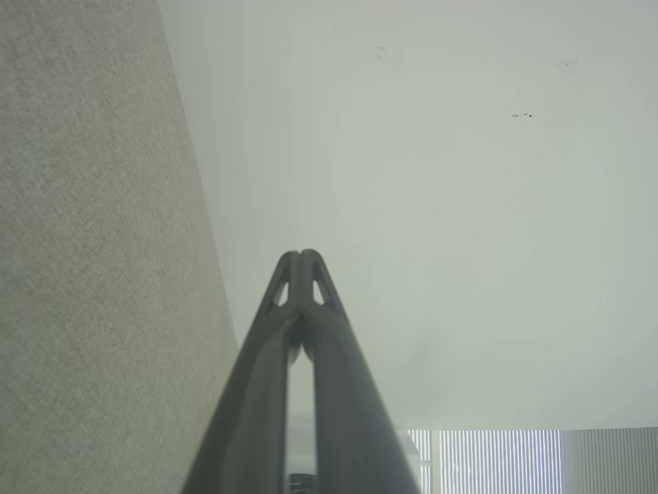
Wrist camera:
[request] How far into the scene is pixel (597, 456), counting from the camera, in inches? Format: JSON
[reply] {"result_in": 39.1}
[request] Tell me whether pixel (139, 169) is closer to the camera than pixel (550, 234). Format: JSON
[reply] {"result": true}
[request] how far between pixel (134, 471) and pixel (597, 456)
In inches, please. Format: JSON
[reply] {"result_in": 50.9}
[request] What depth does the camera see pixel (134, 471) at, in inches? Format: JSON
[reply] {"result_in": 9.1}
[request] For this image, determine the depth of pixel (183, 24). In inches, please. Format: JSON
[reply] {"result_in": 18.8}
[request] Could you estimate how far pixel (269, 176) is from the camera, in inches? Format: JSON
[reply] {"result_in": 24.7}
